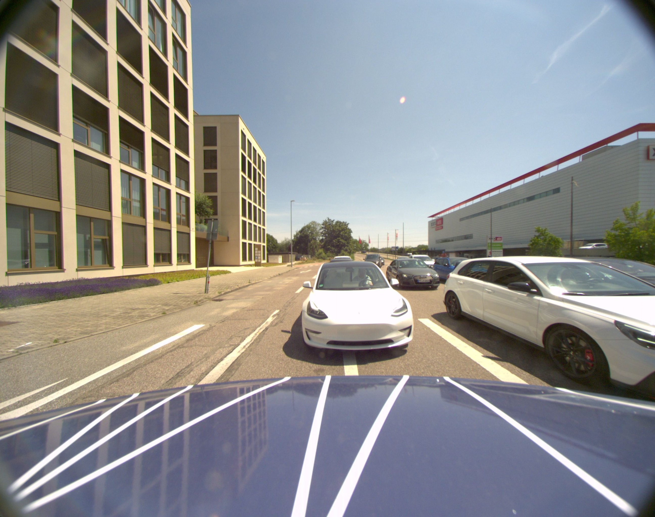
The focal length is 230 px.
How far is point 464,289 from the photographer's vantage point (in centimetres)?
486

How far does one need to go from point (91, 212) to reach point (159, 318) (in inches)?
448

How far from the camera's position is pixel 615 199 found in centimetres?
5445

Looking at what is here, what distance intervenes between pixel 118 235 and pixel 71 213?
2.81m

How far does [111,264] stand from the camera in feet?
48.0

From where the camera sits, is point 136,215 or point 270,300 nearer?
point 270,300

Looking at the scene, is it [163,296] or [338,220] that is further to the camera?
[338,220]

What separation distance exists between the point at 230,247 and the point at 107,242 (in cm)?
2058

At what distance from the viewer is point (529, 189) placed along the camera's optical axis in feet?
259

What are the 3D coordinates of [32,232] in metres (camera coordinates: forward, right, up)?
(10.89, -14.00, 1.35)

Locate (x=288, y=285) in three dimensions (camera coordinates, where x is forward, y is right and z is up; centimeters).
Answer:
(1415, -250, -153)

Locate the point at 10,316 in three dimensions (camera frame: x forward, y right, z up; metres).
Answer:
(6.83, -9.45, -1.65)

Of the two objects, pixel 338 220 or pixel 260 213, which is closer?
pixel 260 213

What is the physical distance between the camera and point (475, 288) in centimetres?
455

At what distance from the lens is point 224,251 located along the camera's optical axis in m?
35.2

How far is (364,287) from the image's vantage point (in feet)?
16.5

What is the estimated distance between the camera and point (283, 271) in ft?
88.0

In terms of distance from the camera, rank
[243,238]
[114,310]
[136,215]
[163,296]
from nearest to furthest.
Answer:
1. [114,310]
2. [163,296]
3. [136,215]
4. [243,238]

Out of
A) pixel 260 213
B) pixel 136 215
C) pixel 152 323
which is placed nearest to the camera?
pixel 152 323

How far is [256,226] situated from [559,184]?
87344mm

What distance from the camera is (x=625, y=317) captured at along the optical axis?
2.57 m

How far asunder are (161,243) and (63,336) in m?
15.9

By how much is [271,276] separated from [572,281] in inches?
783
